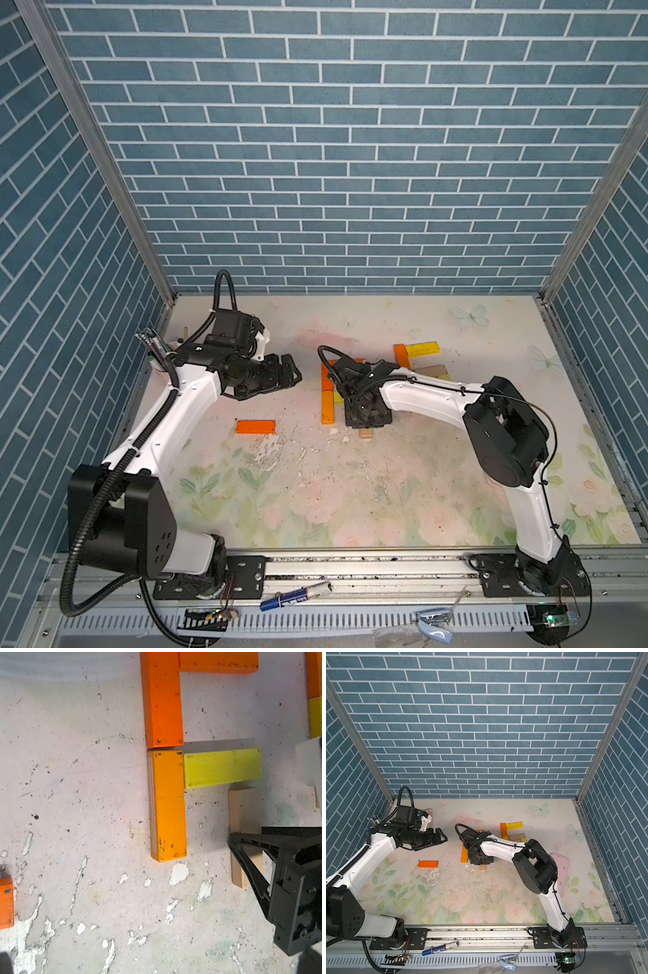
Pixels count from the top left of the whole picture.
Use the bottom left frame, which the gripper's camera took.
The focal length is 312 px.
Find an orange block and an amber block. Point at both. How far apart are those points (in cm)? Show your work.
Orange block: pixel (159, 688), depth ≈ 25.1 cm
Amber block: pixel (168, 819), depth ≈ 26.0 cm
Offset across the image ≈ 10.0 cm
Depth offset = 26.0 − 25.1 = 0.9 cm
Distance = √(offset across the image² + depth offset²) = √(10.0² + 0.9²) = 10.0 cm
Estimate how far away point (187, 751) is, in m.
0.281
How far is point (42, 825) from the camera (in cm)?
22.9
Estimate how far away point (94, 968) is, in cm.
25.1
